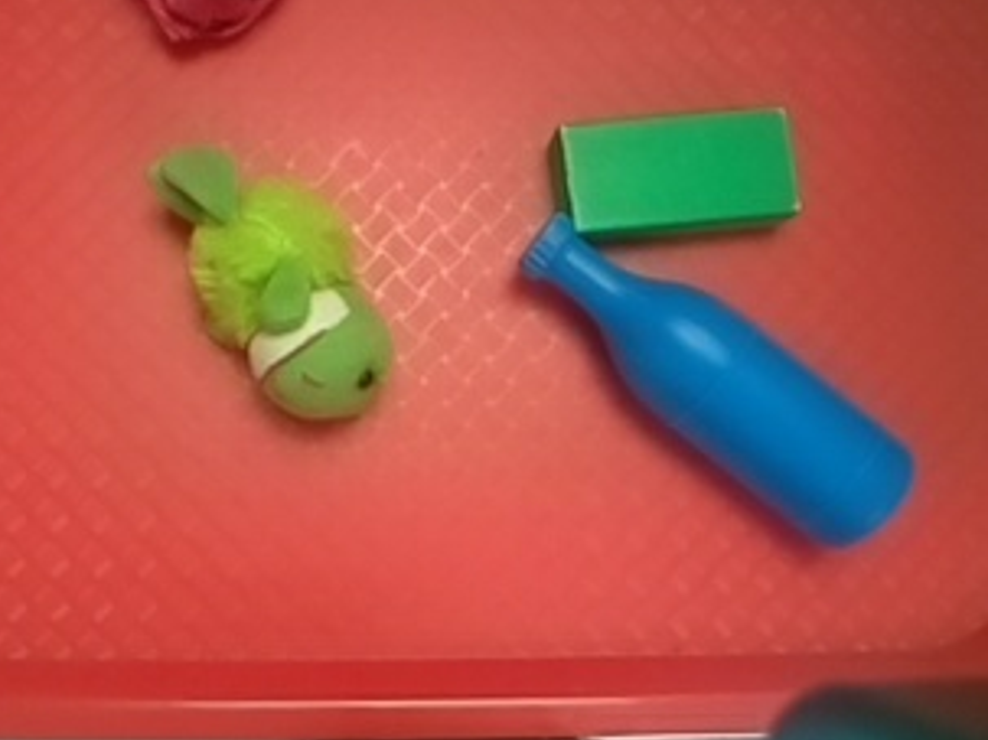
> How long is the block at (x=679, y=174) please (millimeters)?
60mm
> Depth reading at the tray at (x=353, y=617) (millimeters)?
282mm
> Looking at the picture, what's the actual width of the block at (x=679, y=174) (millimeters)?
31mm
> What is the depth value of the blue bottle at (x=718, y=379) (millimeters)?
259mm
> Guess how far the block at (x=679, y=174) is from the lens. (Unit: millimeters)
272mm
